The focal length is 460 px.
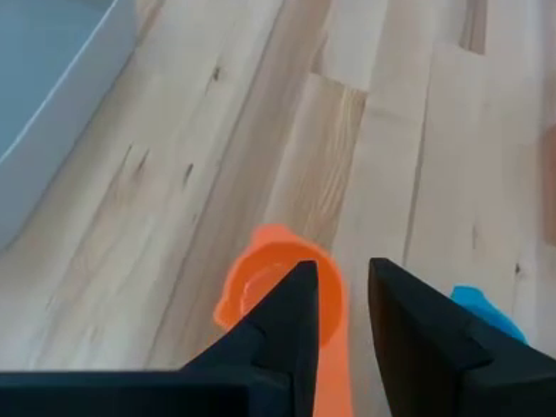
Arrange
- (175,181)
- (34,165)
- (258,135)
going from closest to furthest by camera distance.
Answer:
(34,165), (175,181), (258,135)

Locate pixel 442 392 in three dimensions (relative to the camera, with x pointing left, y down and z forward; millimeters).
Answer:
(-23, 26, 64)

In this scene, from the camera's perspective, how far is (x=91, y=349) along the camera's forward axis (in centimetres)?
22.5

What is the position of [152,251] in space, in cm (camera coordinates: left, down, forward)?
(6.6, 2.3, 24.9)

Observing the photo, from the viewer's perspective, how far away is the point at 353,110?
31.3cm

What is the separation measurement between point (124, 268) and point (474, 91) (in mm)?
276

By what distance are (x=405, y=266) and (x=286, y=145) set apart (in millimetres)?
104

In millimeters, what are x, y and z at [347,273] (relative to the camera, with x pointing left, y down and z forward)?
(-40, 37, 263)

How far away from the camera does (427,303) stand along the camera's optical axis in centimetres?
7.9

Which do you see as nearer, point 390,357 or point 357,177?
point 390,357

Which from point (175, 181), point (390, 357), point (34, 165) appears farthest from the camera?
point (175, 181)

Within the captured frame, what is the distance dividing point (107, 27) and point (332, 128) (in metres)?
0.145

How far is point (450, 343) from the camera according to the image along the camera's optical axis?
0.065 meters

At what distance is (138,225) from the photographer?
254 millimetres

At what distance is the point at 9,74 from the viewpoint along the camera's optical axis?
275mm

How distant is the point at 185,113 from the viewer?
0.946ft

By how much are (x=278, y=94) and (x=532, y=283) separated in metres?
0.203

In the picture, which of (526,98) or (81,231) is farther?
(526,98)

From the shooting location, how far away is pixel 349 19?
1.144 feet

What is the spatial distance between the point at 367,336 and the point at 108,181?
0.548ft

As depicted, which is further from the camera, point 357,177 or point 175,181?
point 357,177

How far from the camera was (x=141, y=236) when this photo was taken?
0.251 m

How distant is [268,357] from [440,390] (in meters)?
0.025
